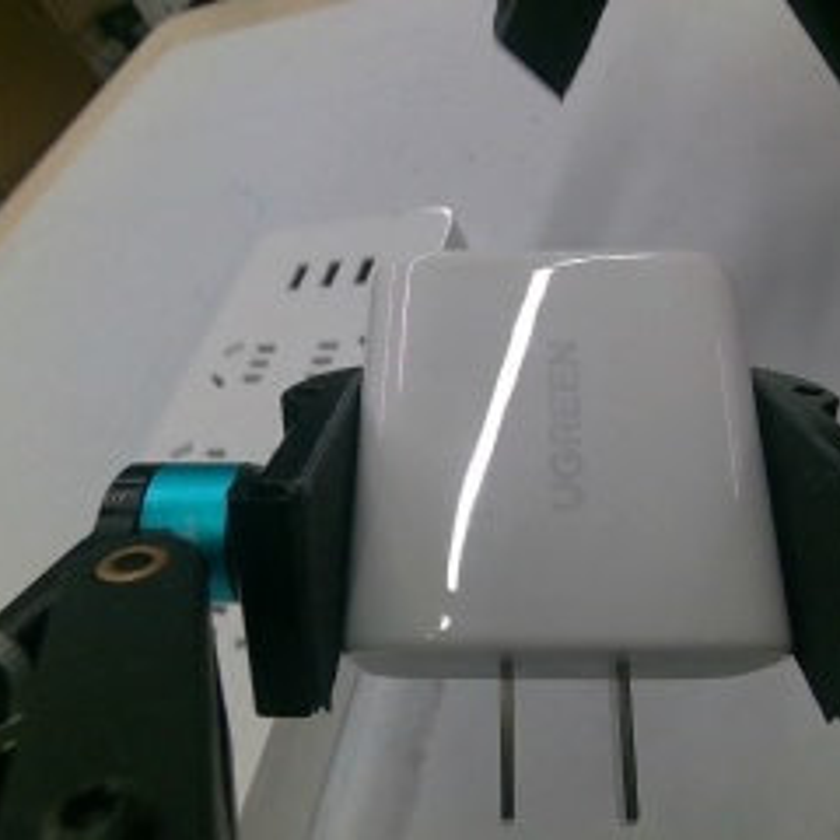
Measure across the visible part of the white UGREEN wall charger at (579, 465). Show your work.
True size ≈ 4.3 cm
Edge pixels: (362, 465), (761, 465)
Size in the image = 761 - 362 = 399 px
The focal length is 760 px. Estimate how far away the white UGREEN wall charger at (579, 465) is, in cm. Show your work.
Distance from the camera = focal length × true size / size in the image = 760 × 4.3 / 399 = 8.2 cm
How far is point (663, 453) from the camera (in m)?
0.081
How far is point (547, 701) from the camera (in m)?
0.187
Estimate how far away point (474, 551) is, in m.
0.076
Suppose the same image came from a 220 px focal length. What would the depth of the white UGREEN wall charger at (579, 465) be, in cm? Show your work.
Distance from the camera = focal length × true size / size in the image = 220 × 4.3 / 399 = 2.4 cm
